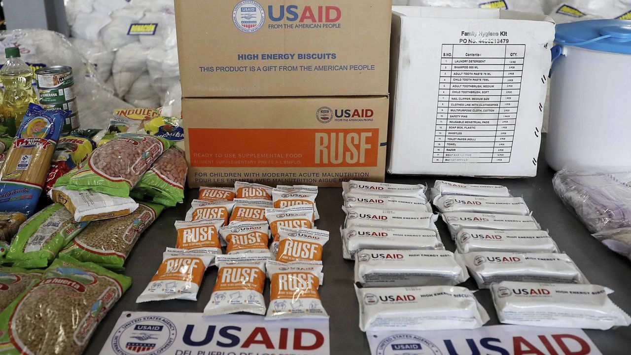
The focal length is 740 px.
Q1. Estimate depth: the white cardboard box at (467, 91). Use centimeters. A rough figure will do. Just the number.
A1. 135

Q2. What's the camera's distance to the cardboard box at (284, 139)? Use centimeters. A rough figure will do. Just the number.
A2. 135

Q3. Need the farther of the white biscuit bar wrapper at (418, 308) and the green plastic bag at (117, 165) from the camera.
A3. green plastic bag

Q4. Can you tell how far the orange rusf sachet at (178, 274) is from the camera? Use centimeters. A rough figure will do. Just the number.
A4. 110

